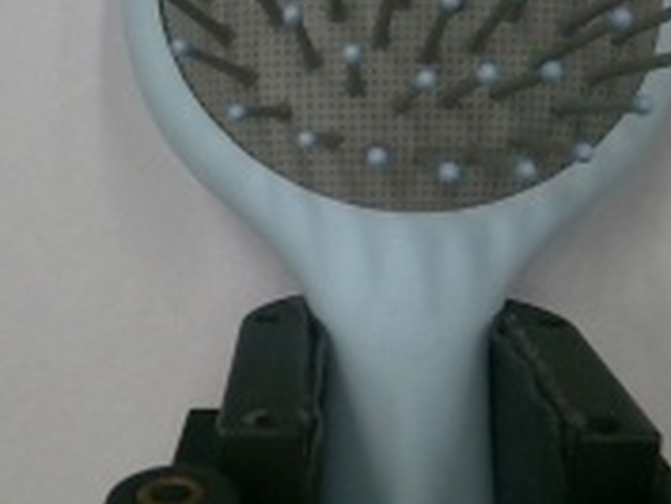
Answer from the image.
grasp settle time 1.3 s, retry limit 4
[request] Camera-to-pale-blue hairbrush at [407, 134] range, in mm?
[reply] 81mm.
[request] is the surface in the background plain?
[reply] Yes, it's a plain pale surface.
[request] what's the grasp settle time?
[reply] 1.3 s
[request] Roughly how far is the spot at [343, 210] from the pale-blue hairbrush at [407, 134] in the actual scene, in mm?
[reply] 10mm.
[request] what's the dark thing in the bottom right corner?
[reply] It's one of the gripper's jaws.
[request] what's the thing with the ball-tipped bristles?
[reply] a hairbrush
